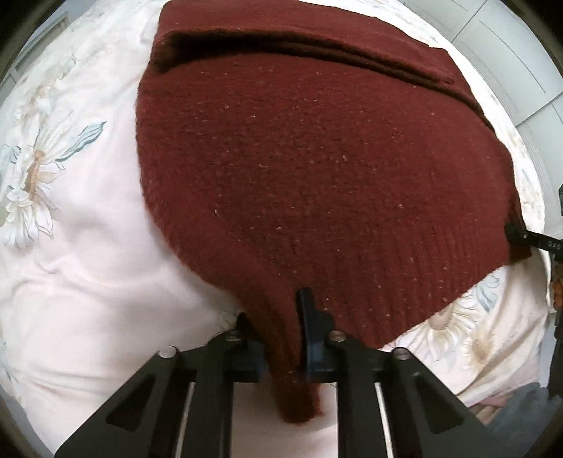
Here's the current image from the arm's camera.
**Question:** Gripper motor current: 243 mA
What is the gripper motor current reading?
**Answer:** 243 mA

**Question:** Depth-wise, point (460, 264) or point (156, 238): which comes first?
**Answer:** Pretty sure it's point (156, 238).

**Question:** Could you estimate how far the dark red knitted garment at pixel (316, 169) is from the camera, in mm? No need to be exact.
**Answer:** 118 millimetres or so.

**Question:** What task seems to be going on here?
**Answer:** Folding or spreading out a cloth

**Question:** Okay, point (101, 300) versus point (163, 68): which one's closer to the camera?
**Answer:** Point (101, 300) is the nearer one.

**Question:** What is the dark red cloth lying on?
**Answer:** A pale fabric with a floral print

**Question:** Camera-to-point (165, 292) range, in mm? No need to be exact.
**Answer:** I'd estimate 96 millimetres.

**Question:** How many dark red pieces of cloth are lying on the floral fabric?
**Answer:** There is one dark red piece of cloth.

